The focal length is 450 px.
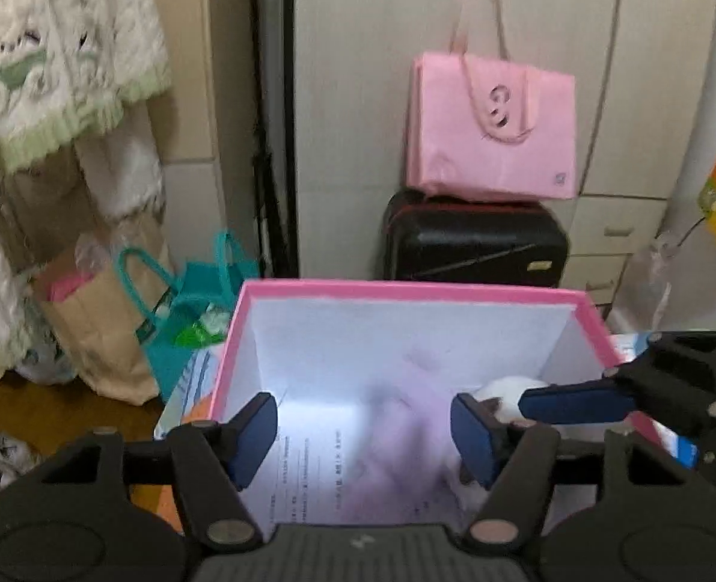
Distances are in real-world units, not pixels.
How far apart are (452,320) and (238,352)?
0.127 m

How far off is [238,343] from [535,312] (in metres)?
0.176

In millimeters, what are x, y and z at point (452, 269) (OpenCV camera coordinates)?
(178, -42, 830)

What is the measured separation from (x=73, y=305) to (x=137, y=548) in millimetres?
862

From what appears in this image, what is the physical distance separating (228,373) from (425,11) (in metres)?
0.804

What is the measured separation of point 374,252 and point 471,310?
0.809m

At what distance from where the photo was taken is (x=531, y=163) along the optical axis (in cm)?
79.4

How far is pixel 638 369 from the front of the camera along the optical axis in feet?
0.491

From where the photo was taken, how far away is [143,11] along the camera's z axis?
2.119 feet

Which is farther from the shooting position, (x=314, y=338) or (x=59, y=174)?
(x=59, y=174)

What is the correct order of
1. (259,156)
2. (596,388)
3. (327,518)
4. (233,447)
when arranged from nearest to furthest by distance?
(233,447) → (596,388) → (327,518) → (259,156)

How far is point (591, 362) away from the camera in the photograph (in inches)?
9.18

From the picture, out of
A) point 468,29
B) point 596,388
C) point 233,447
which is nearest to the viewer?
point 233,447

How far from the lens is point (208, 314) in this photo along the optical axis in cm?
89.9

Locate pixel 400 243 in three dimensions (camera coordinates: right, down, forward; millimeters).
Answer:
(78, -87, 821)

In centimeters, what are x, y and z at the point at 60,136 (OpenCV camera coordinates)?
(-45.0, -23.6, 53.9)

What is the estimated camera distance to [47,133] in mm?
516

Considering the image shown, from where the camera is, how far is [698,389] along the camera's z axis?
0.385 ft

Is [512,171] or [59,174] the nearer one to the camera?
[512,171]

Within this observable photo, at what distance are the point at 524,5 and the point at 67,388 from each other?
58.97 inches

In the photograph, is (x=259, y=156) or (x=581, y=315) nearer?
(x=581, y=315)

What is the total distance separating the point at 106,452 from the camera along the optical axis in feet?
0.265

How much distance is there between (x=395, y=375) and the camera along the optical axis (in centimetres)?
29.3
